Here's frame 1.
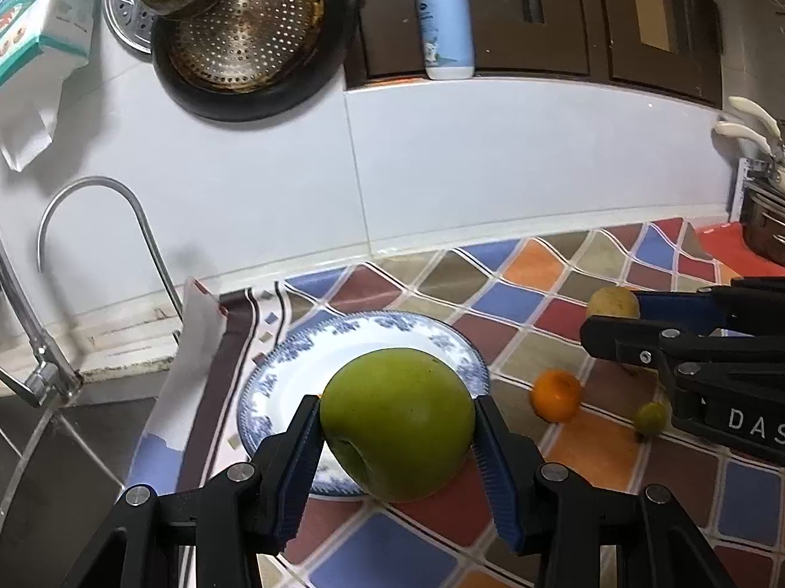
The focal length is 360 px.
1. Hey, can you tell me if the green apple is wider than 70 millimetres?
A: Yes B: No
B
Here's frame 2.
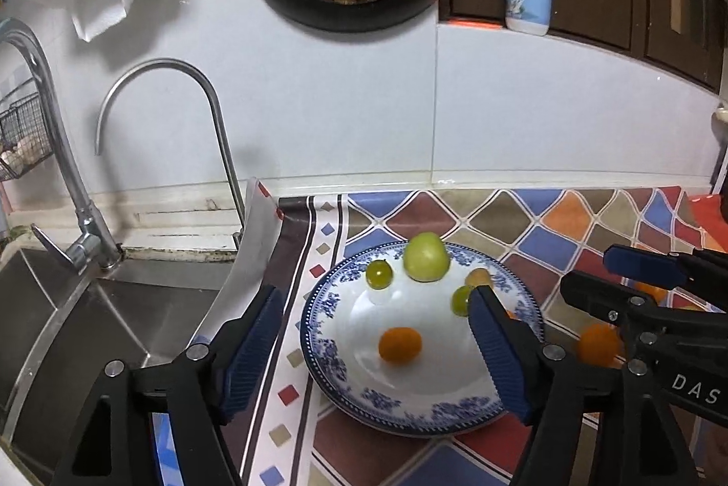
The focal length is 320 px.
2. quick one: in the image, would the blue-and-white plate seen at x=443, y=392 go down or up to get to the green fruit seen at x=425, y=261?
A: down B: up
B
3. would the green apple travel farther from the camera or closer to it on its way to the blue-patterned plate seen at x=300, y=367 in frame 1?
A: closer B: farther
B
